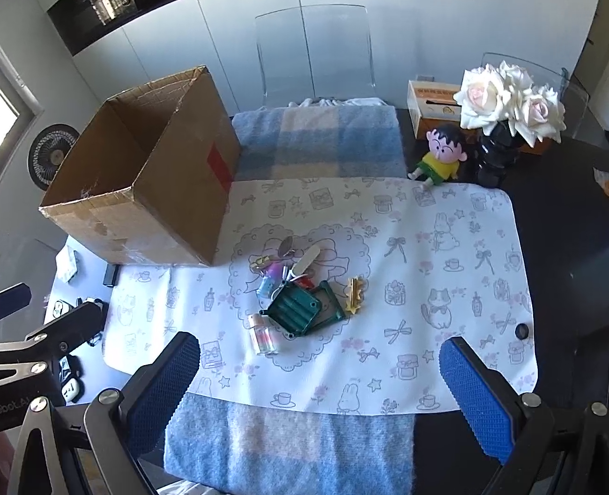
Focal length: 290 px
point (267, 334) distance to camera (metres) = 0.410
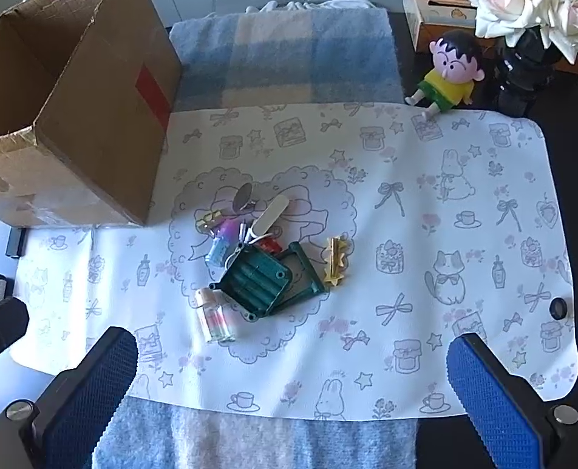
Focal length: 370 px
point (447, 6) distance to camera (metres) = 0.461
